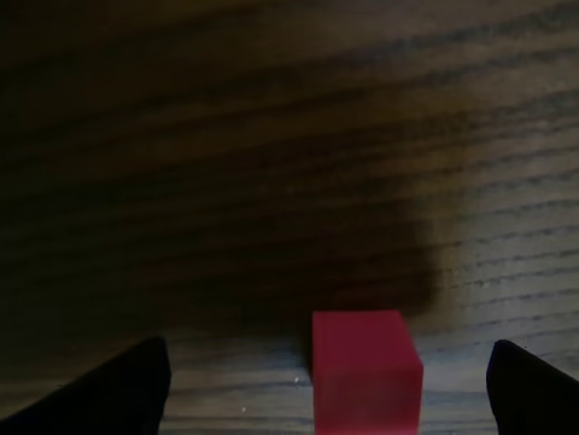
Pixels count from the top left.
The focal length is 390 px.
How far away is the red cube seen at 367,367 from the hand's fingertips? 13 millimetres
